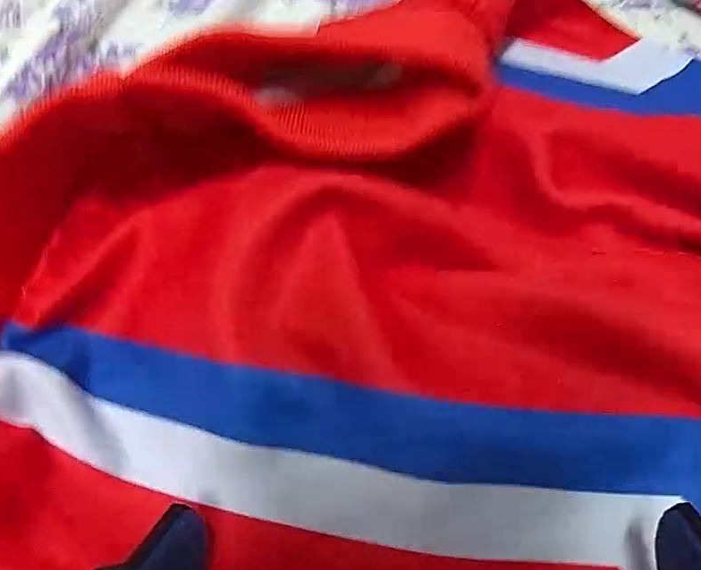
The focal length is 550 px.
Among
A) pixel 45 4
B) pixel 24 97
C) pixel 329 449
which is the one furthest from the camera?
pixel 45 4

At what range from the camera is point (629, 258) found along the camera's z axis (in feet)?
0.472

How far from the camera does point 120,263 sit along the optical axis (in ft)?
0.464

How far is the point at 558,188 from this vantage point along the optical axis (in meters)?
0.154

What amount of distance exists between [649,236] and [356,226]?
88 mm

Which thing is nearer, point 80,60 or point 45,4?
point 80,60

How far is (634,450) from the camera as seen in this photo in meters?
0.113

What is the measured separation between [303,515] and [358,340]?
4.2 cm

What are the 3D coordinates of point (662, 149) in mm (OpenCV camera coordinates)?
(105, -50, 164)

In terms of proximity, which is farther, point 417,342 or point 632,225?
point 632,225

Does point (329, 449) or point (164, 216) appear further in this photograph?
point (164, 216)

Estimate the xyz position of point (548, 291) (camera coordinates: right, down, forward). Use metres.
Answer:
(0.049, 0.001, 0.130)

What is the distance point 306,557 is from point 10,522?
0.241ft

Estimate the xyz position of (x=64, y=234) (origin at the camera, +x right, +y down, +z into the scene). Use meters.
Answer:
(-0.086, -0.017, 0.149)

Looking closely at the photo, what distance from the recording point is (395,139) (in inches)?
5.84

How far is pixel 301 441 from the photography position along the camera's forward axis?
11.7cm

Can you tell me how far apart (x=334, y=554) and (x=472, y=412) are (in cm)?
4.4

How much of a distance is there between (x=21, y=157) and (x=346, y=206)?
93 millimetres

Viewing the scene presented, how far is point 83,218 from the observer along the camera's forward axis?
0.151m

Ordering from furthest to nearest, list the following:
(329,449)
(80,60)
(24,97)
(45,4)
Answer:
1. (45,4)
2. (80,60)
3. (24,97)
4. (329,449)

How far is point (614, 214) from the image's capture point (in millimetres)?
151

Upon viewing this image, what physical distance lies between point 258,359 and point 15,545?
0.077 metres

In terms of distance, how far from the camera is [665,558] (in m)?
0.089
